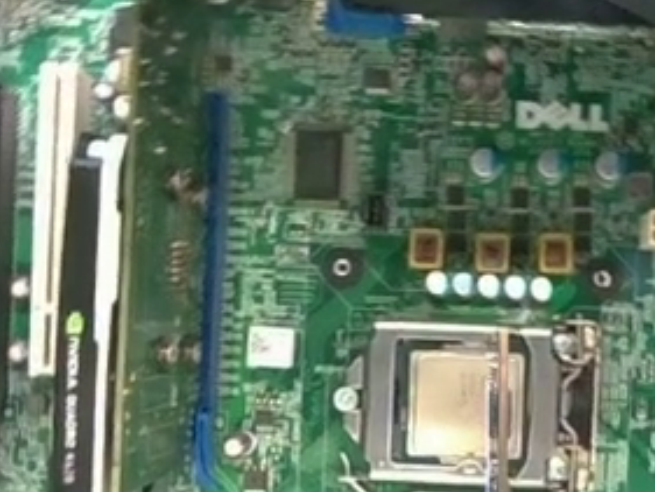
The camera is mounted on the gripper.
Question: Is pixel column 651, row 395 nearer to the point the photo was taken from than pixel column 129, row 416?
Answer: nope

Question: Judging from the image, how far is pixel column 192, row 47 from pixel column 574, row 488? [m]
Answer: 0.158 m

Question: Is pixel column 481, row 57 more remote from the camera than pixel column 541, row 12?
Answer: yep

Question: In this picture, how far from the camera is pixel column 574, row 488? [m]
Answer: 0.253 m

